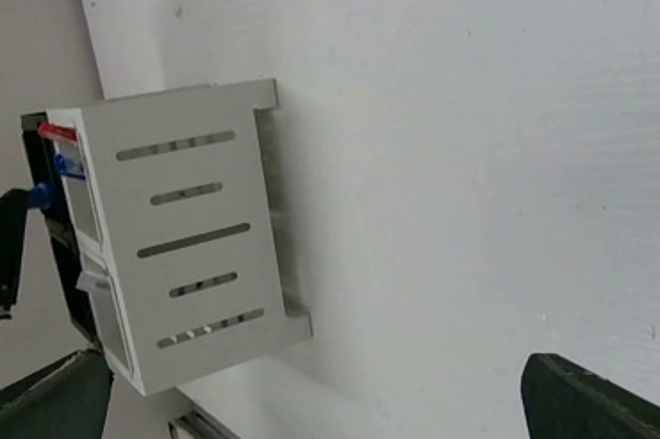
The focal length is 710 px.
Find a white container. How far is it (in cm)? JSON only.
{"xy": [168, 209], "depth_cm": 44.7}
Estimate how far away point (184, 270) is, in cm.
45.9
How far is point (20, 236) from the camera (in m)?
0.509
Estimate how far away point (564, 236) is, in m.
0.293
